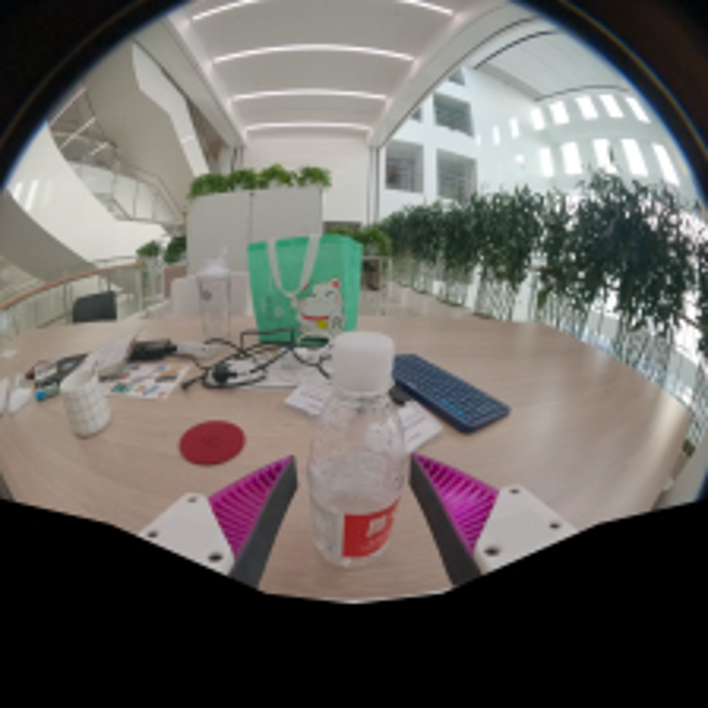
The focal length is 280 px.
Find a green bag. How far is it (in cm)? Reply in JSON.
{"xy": [305, 286], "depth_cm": 58.6}
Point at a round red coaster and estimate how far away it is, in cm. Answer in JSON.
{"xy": [216, 440], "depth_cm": 29.3}
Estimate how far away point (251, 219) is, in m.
2.560
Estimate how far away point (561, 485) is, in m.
0.223
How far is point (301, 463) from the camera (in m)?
0.279
